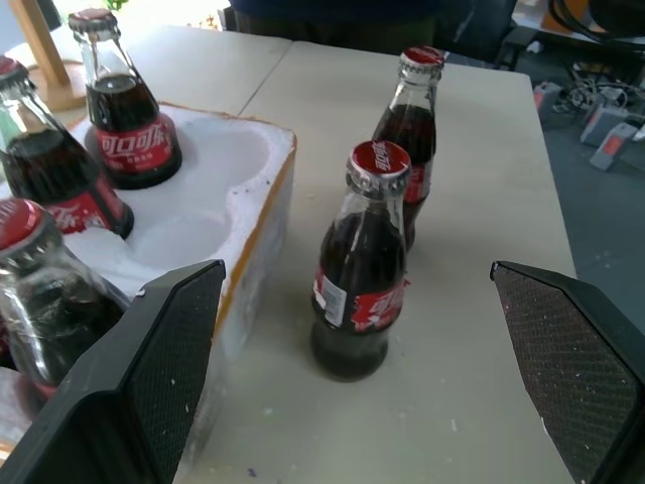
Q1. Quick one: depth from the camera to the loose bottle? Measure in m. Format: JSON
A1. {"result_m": 0.209}

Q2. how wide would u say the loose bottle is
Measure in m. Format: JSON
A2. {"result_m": 0.048}

